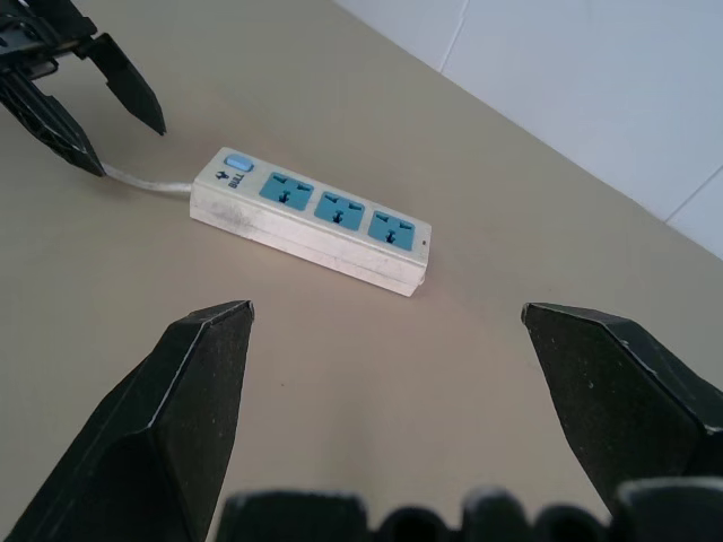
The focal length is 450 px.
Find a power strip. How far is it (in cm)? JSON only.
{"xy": [311, 221], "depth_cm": 31.5}
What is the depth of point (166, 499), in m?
0.063
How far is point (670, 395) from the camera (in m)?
0.061
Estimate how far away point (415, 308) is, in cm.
34.5
